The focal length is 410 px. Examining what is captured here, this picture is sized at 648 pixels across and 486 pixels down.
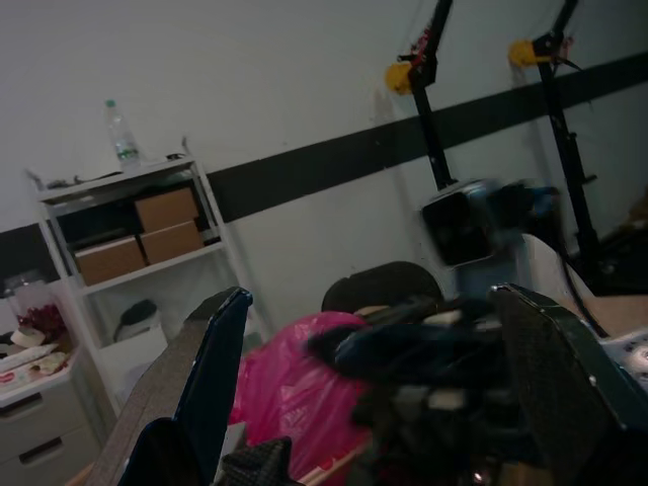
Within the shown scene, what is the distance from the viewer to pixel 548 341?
8.3cm

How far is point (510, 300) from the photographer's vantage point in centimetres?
10.2

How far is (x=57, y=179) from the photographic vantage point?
1.216m

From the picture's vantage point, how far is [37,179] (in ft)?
3.923

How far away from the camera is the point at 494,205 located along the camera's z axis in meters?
0.226

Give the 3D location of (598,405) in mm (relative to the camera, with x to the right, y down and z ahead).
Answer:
(45, 28, 69)

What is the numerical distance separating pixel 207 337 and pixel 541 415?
0.072 meters

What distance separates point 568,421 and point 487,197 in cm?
16.3

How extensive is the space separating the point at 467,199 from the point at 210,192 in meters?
1.224

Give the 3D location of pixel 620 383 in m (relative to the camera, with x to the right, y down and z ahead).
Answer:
(0.048, 0.024, 0.069)

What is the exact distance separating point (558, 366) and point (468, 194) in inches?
6.23

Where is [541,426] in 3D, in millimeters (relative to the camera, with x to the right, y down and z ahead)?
(44, 40, 88)

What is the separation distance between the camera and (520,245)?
0.228 m

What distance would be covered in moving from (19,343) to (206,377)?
1304 mm

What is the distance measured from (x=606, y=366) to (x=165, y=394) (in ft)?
0.249

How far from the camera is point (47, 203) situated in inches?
45.19

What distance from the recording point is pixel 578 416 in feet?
0.247

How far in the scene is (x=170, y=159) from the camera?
1310 mm
